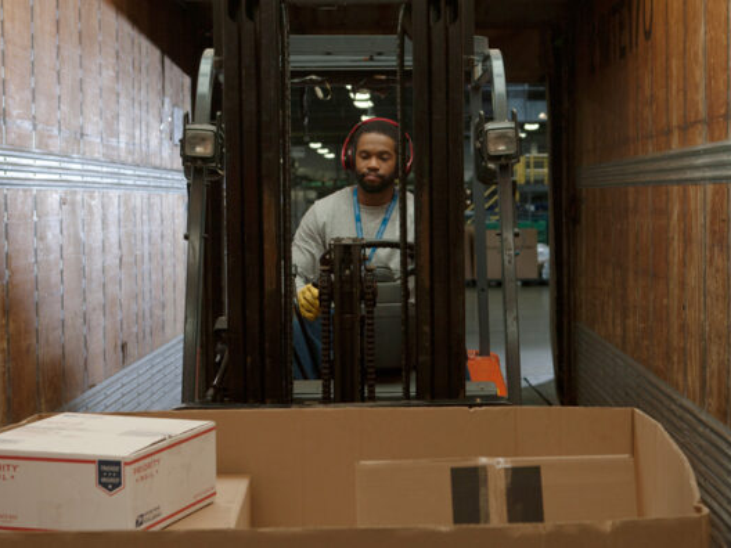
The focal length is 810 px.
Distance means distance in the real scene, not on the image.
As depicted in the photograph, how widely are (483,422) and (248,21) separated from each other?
212 cm

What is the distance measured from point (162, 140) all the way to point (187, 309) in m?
3.64

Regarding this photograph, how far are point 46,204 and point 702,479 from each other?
3.27 metres

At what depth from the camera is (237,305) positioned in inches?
129

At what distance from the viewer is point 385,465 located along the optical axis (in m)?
1.77

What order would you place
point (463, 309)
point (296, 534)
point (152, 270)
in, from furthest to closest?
point (152, 270)
point (463, 309)
point (296, 534)

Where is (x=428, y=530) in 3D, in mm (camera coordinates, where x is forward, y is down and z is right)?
(1072, 338, 83)

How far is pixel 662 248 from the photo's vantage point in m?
4.31

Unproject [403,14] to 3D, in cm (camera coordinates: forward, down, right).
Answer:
(347, -111, 16)

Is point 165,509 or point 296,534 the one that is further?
point 165,509

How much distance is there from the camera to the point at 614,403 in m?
5.53

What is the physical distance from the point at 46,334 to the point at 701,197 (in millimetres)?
3090

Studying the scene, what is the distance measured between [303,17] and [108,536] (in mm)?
6285

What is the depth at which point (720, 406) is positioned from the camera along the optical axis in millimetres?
3437

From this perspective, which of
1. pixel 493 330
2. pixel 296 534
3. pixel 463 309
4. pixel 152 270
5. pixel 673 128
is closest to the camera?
pixel 296 534

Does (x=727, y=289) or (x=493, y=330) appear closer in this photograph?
(x=727, y=289)

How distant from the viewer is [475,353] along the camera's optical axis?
4.70m

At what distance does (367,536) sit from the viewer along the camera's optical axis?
3.53 feet

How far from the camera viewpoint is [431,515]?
5.61ft

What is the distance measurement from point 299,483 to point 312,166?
1043 inches

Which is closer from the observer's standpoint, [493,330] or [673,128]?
[673,128]

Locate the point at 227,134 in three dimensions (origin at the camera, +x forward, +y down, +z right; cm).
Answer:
(325, -56, -55)

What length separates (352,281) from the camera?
340cm
